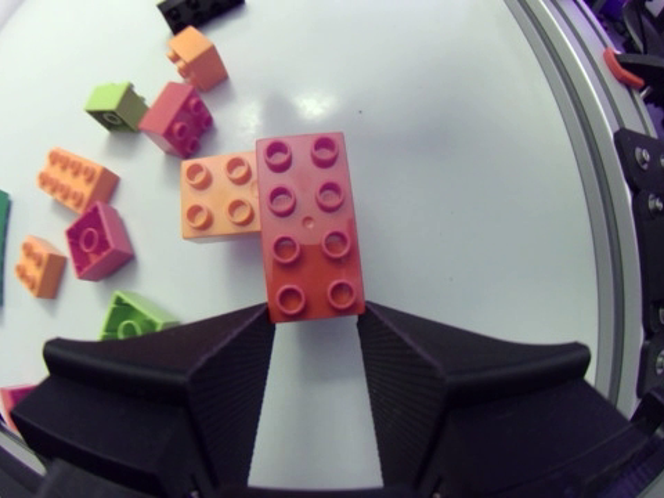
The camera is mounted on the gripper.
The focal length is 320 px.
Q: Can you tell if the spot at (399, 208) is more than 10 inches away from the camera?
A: No.
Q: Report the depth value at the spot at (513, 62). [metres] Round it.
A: 0.17 metres.
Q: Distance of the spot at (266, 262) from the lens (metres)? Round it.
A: 0.10 metres.
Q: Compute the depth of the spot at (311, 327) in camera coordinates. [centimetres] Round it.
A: 14 centimetres.
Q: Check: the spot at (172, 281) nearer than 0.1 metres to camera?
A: No.
